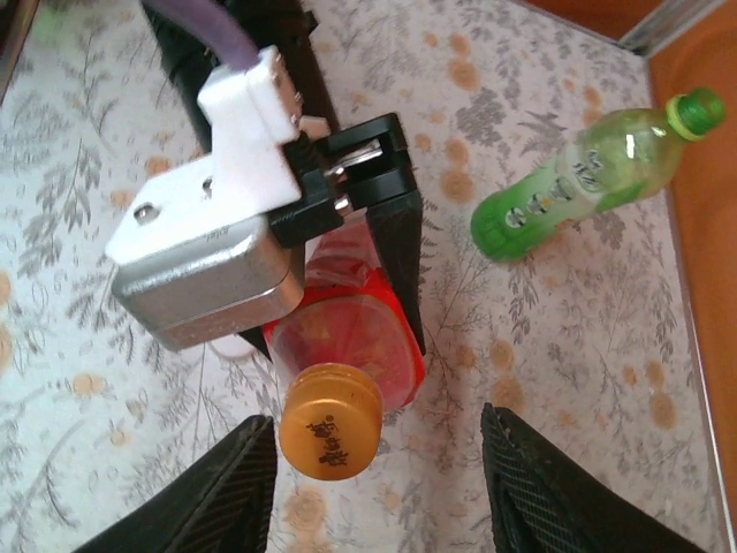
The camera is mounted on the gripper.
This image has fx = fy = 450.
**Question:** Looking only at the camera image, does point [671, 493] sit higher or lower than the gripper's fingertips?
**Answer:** lower

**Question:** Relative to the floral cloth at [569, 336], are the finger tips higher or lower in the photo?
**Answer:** lower

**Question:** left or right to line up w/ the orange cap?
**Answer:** left

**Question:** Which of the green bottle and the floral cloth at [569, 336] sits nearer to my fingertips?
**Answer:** the green bottle

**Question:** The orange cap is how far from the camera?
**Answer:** 4.9 inches

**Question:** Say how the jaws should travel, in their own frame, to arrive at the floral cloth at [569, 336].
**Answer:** right 8.0 inches, down 7.4 inches and forward 12.4 inches

